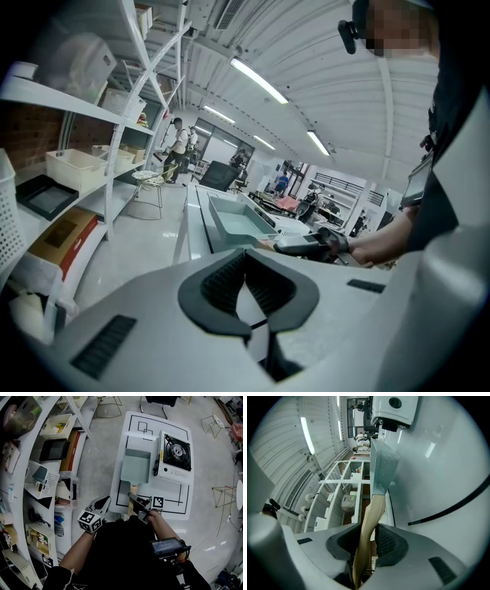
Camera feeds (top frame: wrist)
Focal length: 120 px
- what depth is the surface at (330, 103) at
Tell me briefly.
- Roughly 156 centimetres.
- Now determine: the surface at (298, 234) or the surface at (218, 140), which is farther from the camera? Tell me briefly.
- The surface at (218, 140) sits farther back.
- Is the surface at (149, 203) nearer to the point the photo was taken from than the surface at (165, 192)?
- yes
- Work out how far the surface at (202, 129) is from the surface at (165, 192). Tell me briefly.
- Straight line: 327 centimetres.
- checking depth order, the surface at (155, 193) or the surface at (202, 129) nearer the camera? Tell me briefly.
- The surface at (155, 193) is nearer the lens.
